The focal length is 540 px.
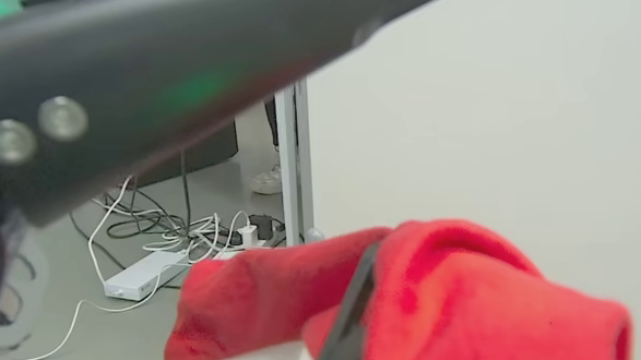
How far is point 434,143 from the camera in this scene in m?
0.73

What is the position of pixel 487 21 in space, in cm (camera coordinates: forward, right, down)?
(63.7, 19.9, -19.0)

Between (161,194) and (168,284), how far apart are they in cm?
70.0

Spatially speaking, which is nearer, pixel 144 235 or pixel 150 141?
pixel 150 141

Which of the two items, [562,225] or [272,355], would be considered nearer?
[272,355]

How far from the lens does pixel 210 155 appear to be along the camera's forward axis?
228.6 centimetres

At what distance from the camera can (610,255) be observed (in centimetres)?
59.4

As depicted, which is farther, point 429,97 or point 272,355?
point 429,97

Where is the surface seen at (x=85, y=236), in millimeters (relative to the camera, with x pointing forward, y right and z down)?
(1622, -661, 166)

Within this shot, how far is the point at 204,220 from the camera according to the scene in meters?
1.75

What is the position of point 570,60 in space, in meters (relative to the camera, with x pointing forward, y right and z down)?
(0.580, 0.279, -0.136)

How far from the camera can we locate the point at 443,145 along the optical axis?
72.2cm

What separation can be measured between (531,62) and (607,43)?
0.09m

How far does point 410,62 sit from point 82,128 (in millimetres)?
698

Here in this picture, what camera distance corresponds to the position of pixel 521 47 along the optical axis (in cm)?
61.5

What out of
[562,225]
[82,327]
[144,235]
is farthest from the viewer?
[144,235]

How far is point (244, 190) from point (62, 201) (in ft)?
6.52

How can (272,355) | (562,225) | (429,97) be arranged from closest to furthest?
(272,355) → (562,225) → (429,97)

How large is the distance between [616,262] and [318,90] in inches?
19.71

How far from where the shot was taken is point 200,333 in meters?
0.15

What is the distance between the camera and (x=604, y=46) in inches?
21.67

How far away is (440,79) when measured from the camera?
0.70 metres

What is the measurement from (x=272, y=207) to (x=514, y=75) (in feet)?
4.22
